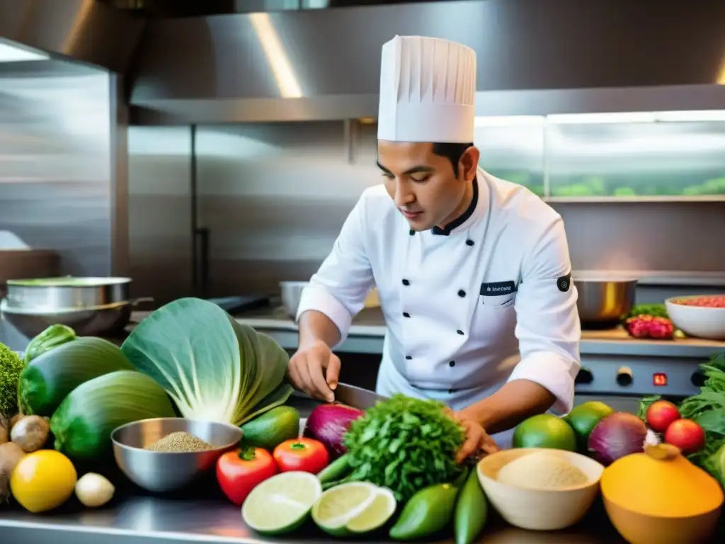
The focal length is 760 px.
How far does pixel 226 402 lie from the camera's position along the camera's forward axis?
1495mm

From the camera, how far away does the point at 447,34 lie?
3453 millimetres

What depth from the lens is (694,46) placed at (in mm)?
3260

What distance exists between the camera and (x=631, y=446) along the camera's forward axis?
129cm

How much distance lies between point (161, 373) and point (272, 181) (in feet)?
9.23

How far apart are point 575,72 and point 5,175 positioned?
9.09 ft

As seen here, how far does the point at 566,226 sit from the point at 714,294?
847 millimetres

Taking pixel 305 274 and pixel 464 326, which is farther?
pixel 305 274

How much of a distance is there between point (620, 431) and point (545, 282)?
66 cm

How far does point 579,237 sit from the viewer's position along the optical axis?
14.0ft

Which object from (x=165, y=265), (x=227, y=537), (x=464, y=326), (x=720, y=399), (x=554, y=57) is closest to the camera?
(x=227, y=537)

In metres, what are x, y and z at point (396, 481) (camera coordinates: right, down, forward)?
(0.05, 0.32, 1.15)

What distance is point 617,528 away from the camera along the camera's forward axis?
3.69ft

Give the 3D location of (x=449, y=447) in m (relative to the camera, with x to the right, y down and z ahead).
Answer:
(0.13, 0.27, 1.17)

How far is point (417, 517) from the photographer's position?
1.11 m

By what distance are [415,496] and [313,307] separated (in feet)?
3.76

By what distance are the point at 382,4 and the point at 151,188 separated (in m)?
1.49

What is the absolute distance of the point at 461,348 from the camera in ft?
7.14

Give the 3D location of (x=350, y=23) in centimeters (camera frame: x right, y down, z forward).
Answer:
(-5, -115, 352)

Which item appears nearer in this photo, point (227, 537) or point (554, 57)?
point (227, 537)

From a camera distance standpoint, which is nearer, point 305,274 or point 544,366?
point 544,366

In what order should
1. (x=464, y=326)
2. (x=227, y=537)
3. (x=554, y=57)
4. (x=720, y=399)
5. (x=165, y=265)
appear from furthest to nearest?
(x=165, y=265) → (x=554, y=57) → (x=464, y=326) → (x=720, y=399) → (x=227, y=537)

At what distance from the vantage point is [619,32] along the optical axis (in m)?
3.32
